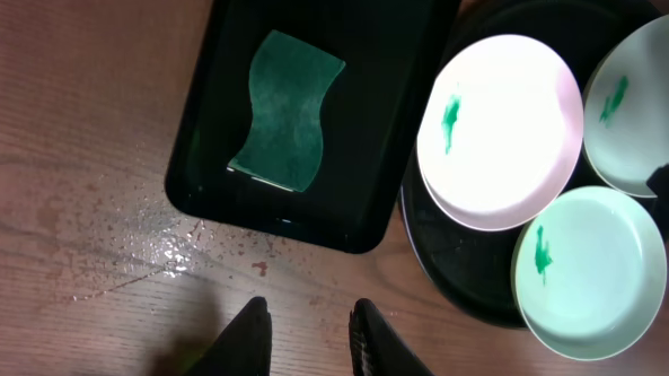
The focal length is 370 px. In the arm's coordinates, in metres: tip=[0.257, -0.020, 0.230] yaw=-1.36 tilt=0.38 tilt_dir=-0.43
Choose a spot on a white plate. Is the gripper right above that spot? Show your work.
White plate: pixel (502, 127)
Going straight down, the gripper lands at: (246, 187)
Offset right in the picture ≈ 0.251 m
Offset up in the picture ≈ 0.056 m
Picture right, in the arm's axes = (cos(yaw), sin(yaw)) = (cos(-1.36), sin(-1.36)) = (0.209, -0.978)
Picture up, in the arm's axes = (-sin(yaw), cos(yaw)) = (0.978, 0.209)
Move = offset right × picture right + offset up × picture up = 0.251 × (0.209, -0.978) + 0.056 × (0.978, 0.209) = (0.107, -0.234) m
Target = tip + move = (0.257, -0.020) + (0.107, -0.234) = (0.364, -0.254) m
Length of the move = √(0.107² + (-0.234)²) = 0.257 m
Lined up (within 0.02 m)? 0.257 ≥ 0.02, so no
